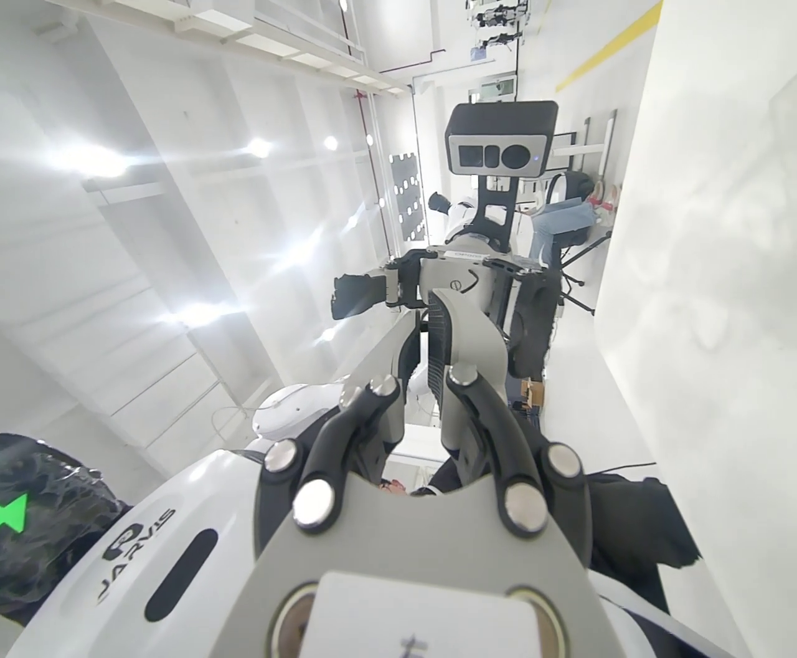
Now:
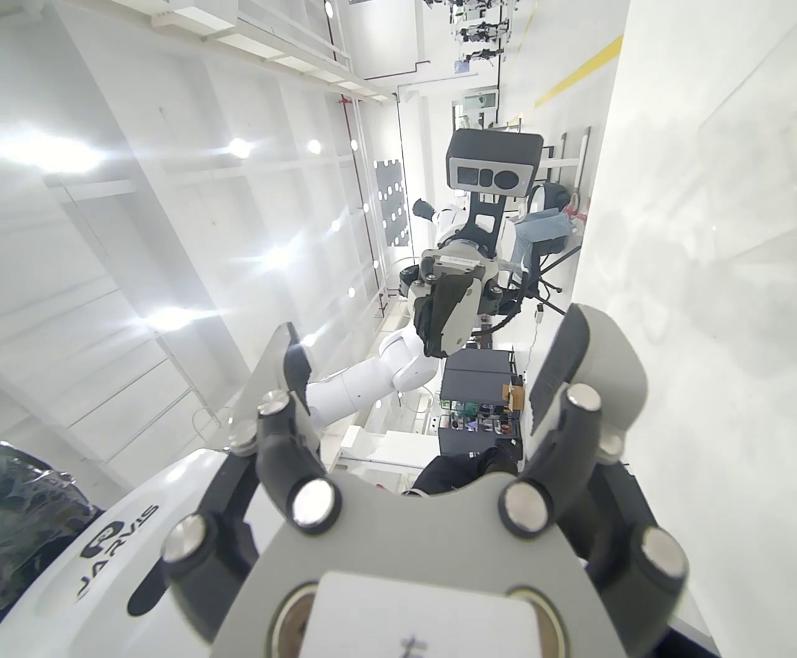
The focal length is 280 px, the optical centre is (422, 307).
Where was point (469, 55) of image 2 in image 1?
[486, 41]
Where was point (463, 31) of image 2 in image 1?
[479, 16]
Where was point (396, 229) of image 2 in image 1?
[412, 224]
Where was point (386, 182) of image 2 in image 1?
[402, 176]
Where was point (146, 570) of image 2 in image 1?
[163, 574]
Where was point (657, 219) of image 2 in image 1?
[709, 207]
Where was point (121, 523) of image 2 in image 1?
[140, 526]
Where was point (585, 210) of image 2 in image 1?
[611, 199]
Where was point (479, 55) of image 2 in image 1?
[496, 40]
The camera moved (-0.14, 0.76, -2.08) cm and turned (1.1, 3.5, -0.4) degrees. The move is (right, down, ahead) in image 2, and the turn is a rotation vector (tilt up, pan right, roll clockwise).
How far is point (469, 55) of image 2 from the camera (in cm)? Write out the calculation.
In image 1: (486, 41)
Lens distortion: small
Without the rotation = (486, 41) rotated by (-1.1, -3.5, 0.4) degrees = (469, 55)
Parallax in x = 469 - 469 = 0 px, too small to triangulate
Estimated depth ≈ 541.5 cm
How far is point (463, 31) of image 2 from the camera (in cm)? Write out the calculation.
In image 1: (479, 16)
Lens distortion: small
Without the rotation = (479, 16) rotated by (-1.1, -3.5, 0.4) degrees = (462, 30)
Parallax in x = 462 - 463 = -1 px, too small to triangulate
Estimated depth ≈ 518.5 cm
